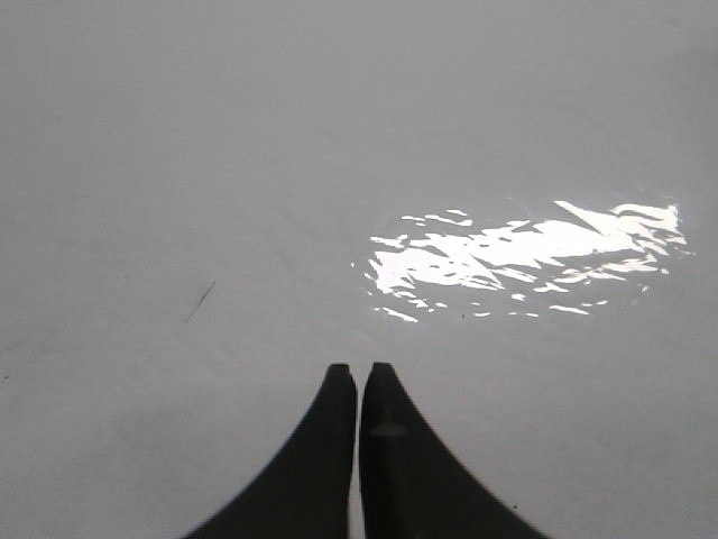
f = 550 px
1. Who's farther from the camera here, the surface at column 560, row 338 or the surface at column 310, row 69?
The more distant is the surface at column 310, row 69.
2. Who's farther from the camera here, the surface at column 273, row 92 or the surface at column 623, row 314?
The more distant is the surface at column 273, row 92.
3. Who's farther from the camera here, the surface at column 436, row 364 or the surface at column 672, row 53?
The more distant is the surface at column 672, row 53.
4. Not the pixel distance, the real one: how far is the surface at column 672, row 53 from the surface at column 560, row 338 in centimeters?
About 14.8 centimeters, straight-line.
5. From the camera, how far is the surface at column 512, row 92 in centimeters?
Its depth is about 23.8 centimeters.
